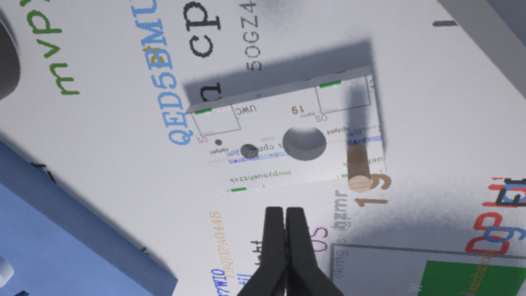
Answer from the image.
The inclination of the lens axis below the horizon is 53°.
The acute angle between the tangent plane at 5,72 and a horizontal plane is 90°.
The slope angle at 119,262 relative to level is 90°.
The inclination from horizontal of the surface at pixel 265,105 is 0°.
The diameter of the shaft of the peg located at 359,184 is 1 cm.
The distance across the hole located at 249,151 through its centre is 1 cm.
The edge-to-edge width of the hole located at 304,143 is 2 cm.
